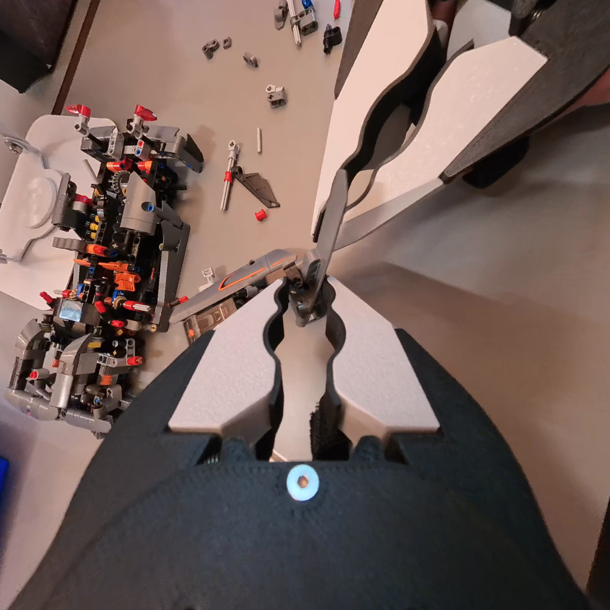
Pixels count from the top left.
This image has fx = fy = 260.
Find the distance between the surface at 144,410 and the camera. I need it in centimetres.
6.7 cm
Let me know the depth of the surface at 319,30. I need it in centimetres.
22.6 cm
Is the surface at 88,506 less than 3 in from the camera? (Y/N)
Y
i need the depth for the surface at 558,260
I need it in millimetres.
155 mm
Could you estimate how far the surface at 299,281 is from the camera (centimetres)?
14.2 cm
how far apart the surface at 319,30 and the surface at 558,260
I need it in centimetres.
26.6 cm
